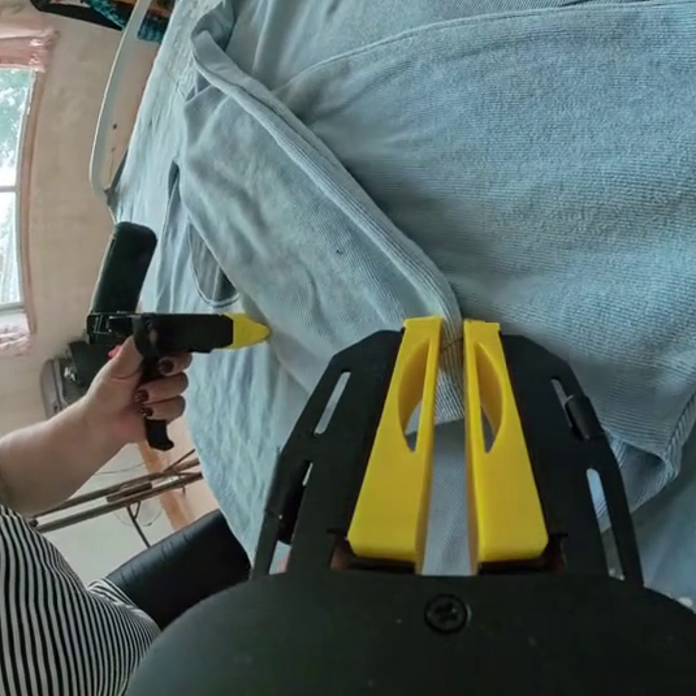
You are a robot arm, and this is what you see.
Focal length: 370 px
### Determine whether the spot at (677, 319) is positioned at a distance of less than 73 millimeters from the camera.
No.

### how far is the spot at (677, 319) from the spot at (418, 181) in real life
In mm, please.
226

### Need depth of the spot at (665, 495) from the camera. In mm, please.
192

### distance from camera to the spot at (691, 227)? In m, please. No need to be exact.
0.14

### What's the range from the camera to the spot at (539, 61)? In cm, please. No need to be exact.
19

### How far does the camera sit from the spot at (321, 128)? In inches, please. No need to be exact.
14

